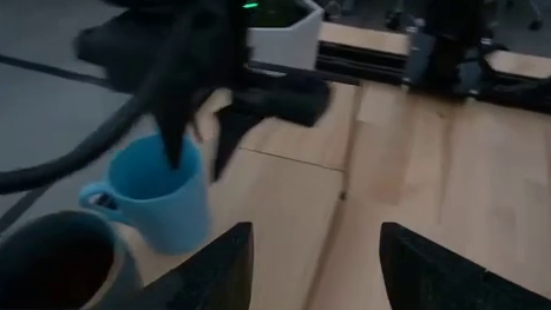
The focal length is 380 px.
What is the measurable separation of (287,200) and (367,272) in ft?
0.398

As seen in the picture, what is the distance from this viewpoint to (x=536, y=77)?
0.647 metres

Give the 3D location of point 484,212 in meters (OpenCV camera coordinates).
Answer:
(0.266, 0.074, 0.473)

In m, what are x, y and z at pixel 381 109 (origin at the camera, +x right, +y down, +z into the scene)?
(0.176, -0.076, 0.632)

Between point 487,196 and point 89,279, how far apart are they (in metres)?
0.473

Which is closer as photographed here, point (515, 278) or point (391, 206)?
point (515, 278)

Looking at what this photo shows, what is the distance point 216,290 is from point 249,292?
0.032m

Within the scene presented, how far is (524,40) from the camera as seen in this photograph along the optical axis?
2627 millimetres

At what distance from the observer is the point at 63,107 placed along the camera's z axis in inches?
85.52

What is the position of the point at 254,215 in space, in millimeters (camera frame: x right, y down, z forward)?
(-23, 67, 426)

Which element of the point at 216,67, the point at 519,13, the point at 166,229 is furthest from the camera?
the point at 519,13

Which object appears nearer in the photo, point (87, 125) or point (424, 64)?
point (424, 64)

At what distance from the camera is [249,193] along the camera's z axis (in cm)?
44.7

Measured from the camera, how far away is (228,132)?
0.908 feet

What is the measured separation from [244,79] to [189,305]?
0.701 ft

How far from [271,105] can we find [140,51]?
0.081 m

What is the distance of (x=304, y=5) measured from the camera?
1.934 feet

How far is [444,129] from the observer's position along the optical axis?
592 mm

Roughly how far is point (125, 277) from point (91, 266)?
66 millimetres

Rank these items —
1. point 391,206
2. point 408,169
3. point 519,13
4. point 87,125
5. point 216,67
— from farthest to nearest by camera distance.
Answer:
1. point 519,13
2. point 87,125
3. point 408,169
4. point 391,206
5. point 216,67

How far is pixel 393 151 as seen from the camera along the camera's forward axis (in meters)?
0.559

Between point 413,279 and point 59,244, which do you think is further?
point 59,244

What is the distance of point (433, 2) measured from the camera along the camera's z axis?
572 mm
